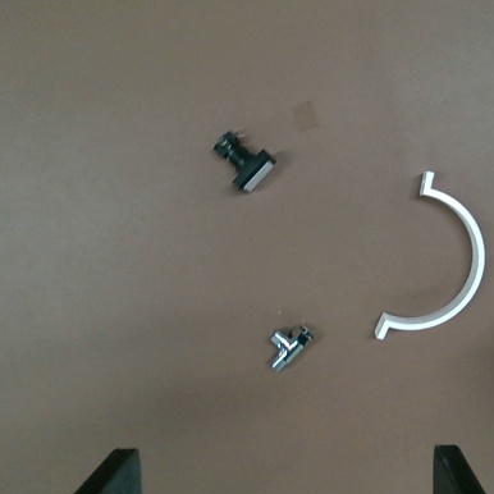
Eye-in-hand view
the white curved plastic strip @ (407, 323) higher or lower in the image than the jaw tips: higher
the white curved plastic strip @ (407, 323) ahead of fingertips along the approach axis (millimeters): 400
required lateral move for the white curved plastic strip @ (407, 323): right
